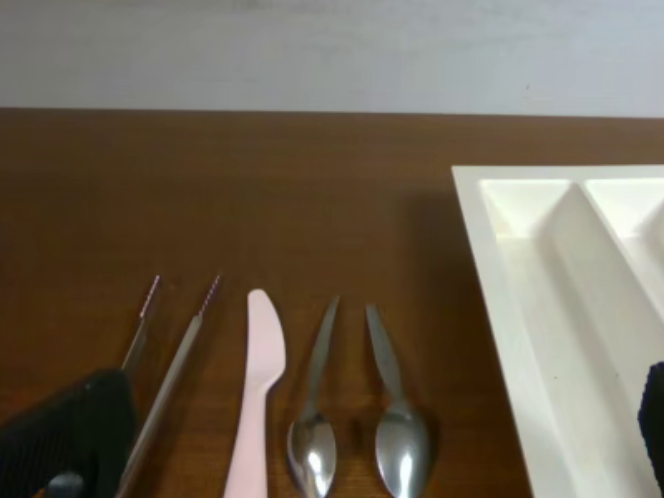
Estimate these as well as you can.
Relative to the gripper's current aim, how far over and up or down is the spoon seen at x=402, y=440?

right 0.6 cm, then down 14.1 cm

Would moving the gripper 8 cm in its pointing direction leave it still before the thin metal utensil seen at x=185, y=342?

yes

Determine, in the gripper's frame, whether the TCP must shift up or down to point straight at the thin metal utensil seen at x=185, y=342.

down

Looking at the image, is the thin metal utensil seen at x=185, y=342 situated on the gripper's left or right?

left

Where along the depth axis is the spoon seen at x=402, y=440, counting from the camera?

25.5 cm

